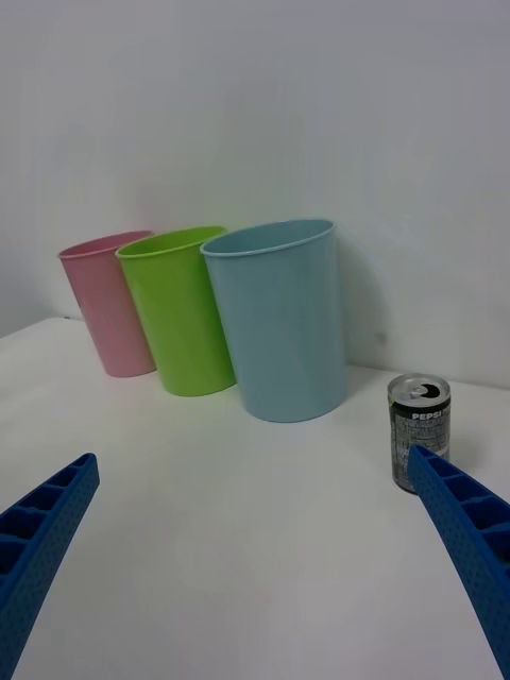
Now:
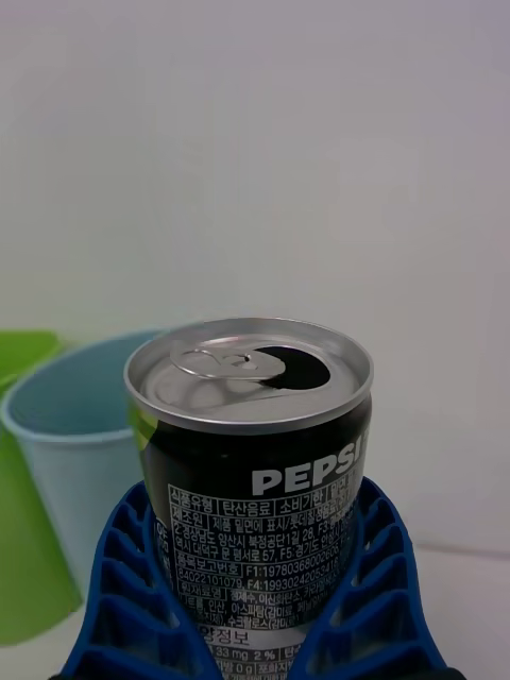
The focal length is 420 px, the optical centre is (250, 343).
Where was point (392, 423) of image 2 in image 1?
[431, 282]
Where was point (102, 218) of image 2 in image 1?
[254, 148]
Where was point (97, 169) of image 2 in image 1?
[252, 116]
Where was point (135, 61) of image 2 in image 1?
[277, 45]
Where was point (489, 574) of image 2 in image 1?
[495, 395]
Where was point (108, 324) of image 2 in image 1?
[254, 218]
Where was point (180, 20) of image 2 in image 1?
[304, 16]
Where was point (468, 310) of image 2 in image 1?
[481, 198]
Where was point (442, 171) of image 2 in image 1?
[464, 101]
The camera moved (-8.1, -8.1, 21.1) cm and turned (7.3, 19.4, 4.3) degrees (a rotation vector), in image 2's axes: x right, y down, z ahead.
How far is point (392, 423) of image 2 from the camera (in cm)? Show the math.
In image 1: (431, 282)
Lens distortion: small
Without the rotation = (431, 282) rotated by (-7.3, -19.4, -4.3) degrees = (275, 332)
Parallax in x = 275 - 392 = -117 px
Pixels from centre = 275 - 250 = 25 px
Depth = (focal length * move right - pixels from centre * move ahead) / parallax = (420 * (-8.1) - 25 * 21.1) / (-117) = (-3402 - 527.5) / (-117) = -3929.5 / (-117) = 33.6 cm
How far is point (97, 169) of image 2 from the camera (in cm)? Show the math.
In image 1: (252, 116)
Lens distortion: small
Without the rotation = (252, 116) rotated by (-7.3, -19.4, -4.3) degrees = (93, 175)
Parallax in y = 175 - 169 = 6 px, too small to triangulate
Estimated depth ~ 33.7 cm
